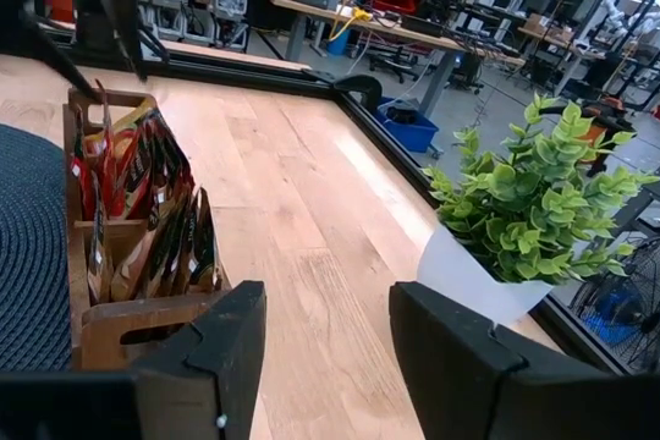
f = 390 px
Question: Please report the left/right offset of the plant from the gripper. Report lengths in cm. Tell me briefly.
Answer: Maybe 12.8 cm right.

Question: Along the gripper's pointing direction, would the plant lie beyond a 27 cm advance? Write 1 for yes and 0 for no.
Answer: 0

